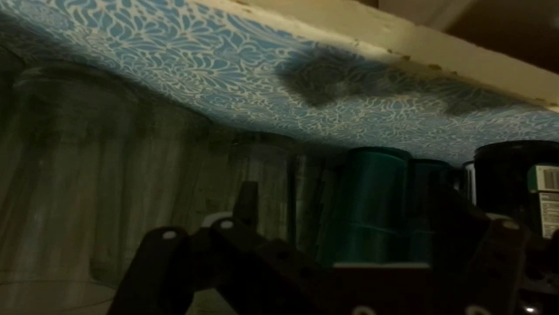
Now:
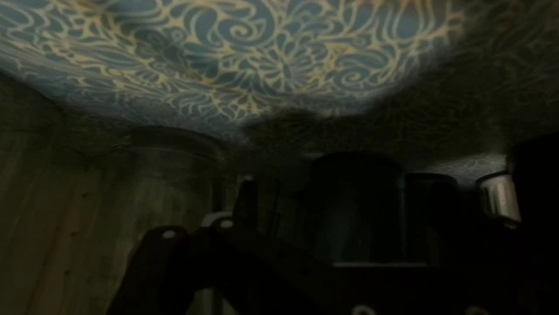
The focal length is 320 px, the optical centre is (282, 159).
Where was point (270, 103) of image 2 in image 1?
[328, 125]
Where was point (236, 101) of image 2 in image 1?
[310, 124]
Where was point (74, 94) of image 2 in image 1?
[226, 119]
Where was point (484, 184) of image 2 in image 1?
[467, 167]
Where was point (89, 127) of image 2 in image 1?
[221, 130]
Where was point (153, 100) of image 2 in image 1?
[266, 122]
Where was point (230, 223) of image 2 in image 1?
on the gripper
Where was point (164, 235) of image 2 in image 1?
on the gripper
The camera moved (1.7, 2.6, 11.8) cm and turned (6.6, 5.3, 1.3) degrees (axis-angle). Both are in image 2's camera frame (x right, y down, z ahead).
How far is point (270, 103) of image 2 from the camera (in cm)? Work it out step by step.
In image 1: (328, 125)
Lens distortion: small
Corrected for the turn = (328, 125) rotated by (-6.6, -5.3, -1.3) degrees = (298, 161)
Parallax in y = 161 - 103 = 58 px
Pixels from centre = 161 - 159 = 2 px
Depth = (focal length · move down - pixels from centre · move ahead) / parallax = (320 · 2.6 - 2 · 11.8) / 58 = (832 - 23.6) / 58 = 808.4 / 58 = 13.9 cm
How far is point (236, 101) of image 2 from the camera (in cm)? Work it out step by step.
In image 1: (310, 124)
Lens distortion: small
Corrected for the turn = (310, 124) rotated by (-6.6, -5.3, -1.3) degrees = (280, 161)
Parallax in y = 161 - 101 = 60 px
Pixels from centre = 161 - 159 = 2 px
Depth = (focal length · move down - pixels from centre · move ahead) / parallax = (320 · 2.6 - 2 · 11.8) / 60 = (832 - 23.6) / 60 = 808.4 / 60 = 13.5 cm
